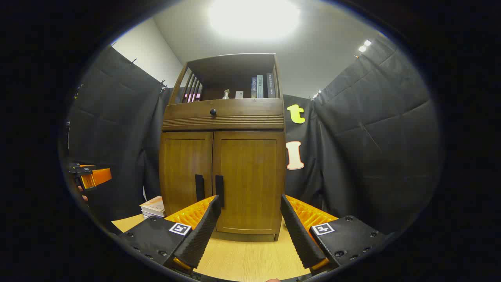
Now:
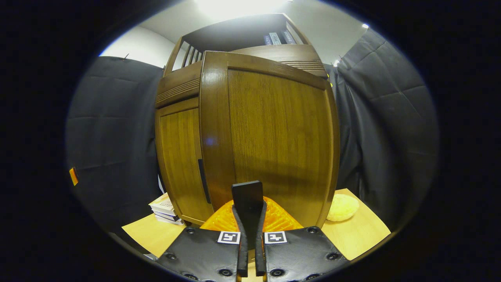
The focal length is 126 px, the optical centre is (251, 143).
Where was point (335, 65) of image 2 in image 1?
[312, 99]
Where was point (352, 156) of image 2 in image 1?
[316, 180]
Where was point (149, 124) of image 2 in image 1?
[142, 135]
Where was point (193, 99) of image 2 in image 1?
[194, 133]
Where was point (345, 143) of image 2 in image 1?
[310, 169]
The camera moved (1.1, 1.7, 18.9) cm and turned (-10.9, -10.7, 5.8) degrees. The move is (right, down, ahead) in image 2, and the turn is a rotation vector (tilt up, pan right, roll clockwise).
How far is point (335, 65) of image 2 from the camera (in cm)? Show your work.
In image 1: (312, 99)
Lens distortion: too large to triangulate
Depth by eye ≈ 90.5 cm
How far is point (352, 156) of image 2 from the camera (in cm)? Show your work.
In image 1: (316, 180)
Lens distortion: too large to triangulate
Depth by eye ≈ 83.6 cm
